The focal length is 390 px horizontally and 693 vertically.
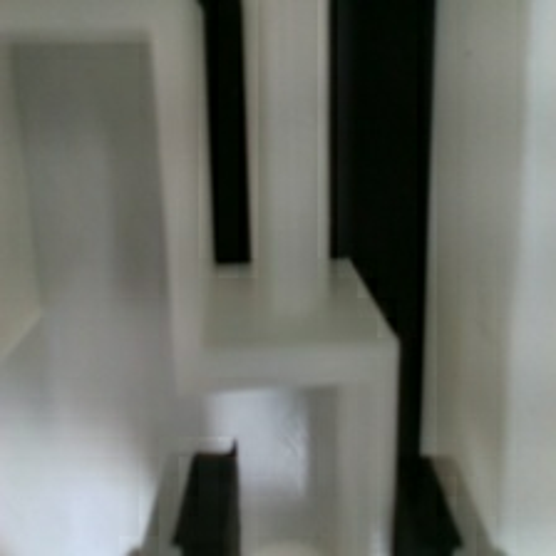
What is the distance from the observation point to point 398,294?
93mm

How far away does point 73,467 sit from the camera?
93 millimetres

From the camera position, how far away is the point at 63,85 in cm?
7.9

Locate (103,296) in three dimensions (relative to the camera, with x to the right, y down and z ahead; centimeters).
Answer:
(-4.0, 0.3, 8.8)

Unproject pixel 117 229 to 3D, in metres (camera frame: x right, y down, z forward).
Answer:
(-0.036, -0.005, 0.086)

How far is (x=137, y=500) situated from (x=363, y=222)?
6.6 centimetres

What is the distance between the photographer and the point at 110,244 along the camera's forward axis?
0.086 metres

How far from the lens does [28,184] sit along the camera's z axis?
0.082 meters

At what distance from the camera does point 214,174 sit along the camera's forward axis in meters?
0.083

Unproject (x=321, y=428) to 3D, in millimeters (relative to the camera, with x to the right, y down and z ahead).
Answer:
(10, 21, 97)

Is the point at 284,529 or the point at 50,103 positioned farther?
the point at 284,529

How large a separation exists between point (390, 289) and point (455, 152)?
22 millimetres

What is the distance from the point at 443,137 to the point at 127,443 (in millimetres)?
82

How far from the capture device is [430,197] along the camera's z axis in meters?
0.090

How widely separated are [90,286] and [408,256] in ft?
0.237

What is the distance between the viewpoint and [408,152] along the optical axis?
8.8 cm

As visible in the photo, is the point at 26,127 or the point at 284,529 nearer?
the point at 26,127

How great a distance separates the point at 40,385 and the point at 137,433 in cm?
2.2

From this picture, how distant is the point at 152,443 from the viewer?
9.4 cm

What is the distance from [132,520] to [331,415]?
5.1 centimetres
